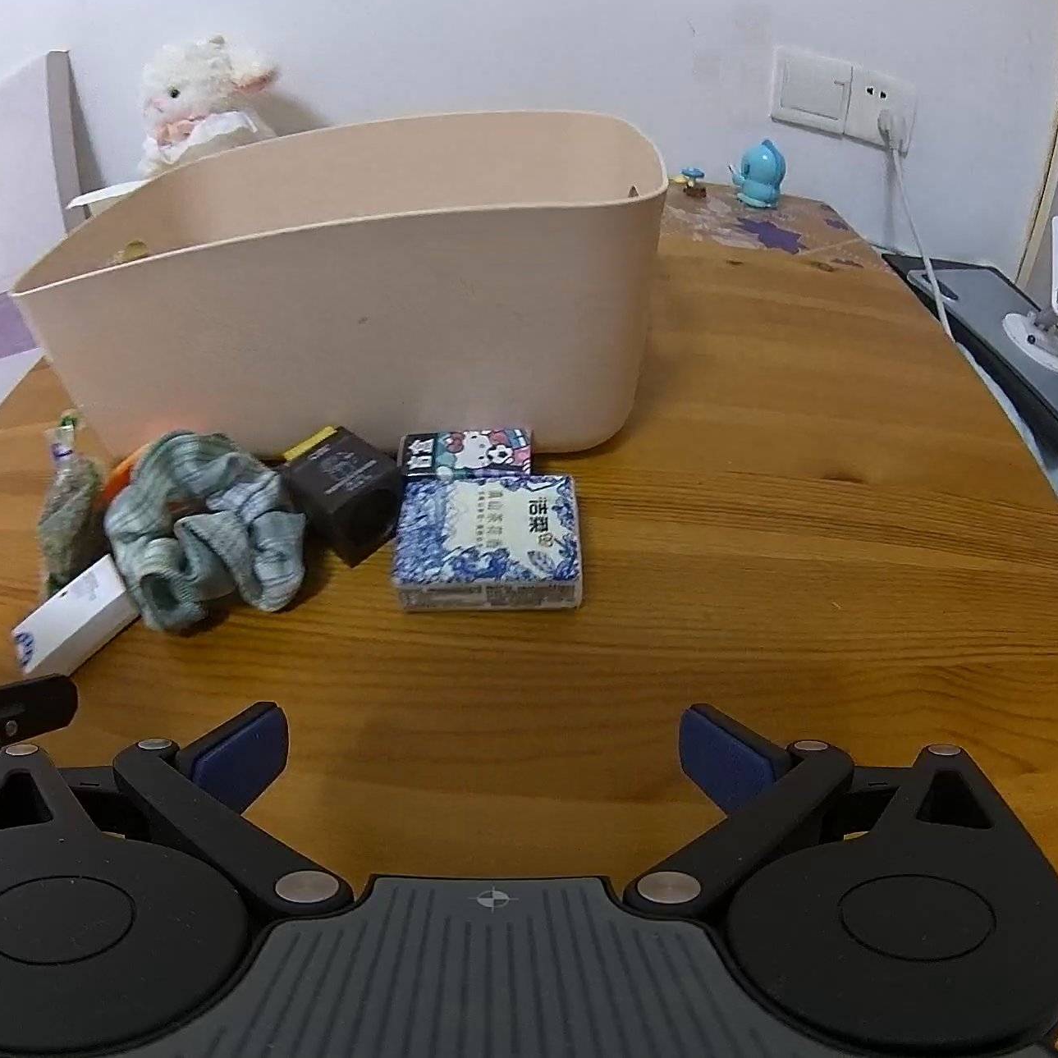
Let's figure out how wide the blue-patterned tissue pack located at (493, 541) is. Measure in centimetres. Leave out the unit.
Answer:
6
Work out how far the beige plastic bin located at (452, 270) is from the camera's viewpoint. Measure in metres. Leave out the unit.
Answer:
0.18
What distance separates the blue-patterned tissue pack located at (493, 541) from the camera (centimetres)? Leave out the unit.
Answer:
21
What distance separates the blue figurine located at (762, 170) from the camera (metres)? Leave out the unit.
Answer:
0.45
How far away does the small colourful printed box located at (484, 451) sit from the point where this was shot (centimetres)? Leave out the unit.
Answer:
23
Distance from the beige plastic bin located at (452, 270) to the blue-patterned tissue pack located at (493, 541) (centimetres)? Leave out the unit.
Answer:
9
